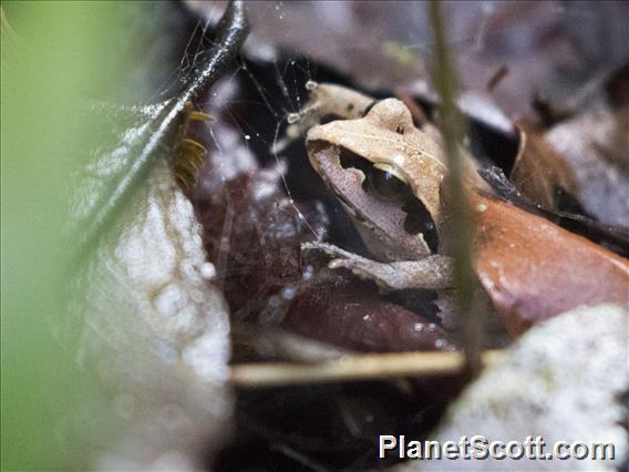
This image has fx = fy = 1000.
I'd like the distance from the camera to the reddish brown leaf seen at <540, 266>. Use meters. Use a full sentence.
From where the picture was taken, the reddish brown leaf seen at <540, 266> is about 0.10 m away.
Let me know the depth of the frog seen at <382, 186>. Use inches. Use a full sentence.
The frog seen at <382, 186> lies at roughly 4 in from the camera.
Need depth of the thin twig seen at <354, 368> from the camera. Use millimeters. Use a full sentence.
Looking through the camera, the thin twig seen at <354, 368> is about 89 mm away.
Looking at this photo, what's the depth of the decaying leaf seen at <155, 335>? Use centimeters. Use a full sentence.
The decaying leaf seen at <155, 335> appears at a camera distance of 9 cm.
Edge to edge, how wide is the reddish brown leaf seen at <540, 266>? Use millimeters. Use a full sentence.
The physical width of the reddish brown leaf seen at <540, 266> comes out to 16 mm.
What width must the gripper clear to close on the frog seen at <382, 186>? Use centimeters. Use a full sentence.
To fit around the frog seen at <382, 186>, the fingers should spread 2 cm.
